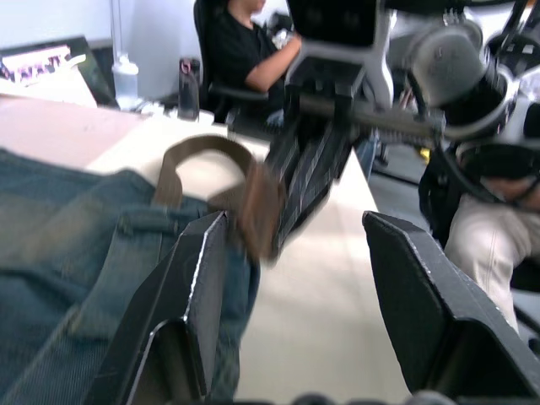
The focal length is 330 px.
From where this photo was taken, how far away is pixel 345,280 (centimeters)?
31.9 centimeters.
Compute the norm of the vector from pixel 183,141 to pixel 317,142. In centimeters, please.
35.2 centimeters.
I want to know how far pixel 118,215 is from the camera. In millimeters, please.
323 millimeters.
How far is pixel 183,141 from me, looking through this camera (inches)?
18.6 inches.
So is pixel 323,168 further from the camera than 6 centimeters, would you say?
Yes.
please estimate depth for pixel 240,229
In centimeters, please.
11.2 centimeters.
